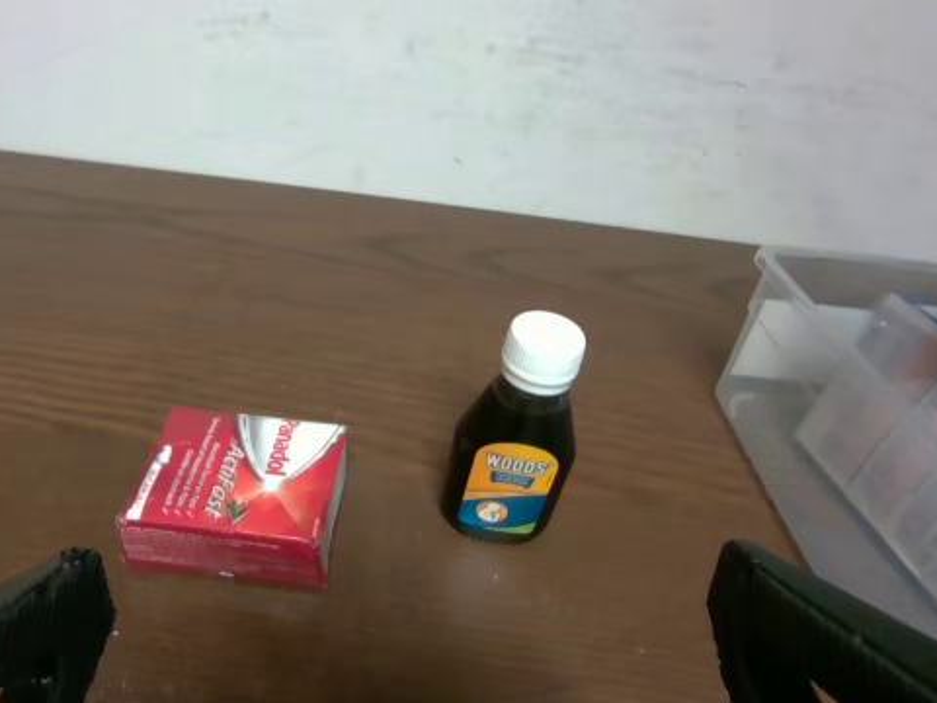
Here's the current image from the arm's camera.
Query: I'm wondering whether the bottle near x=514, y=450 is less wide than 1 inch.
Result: no
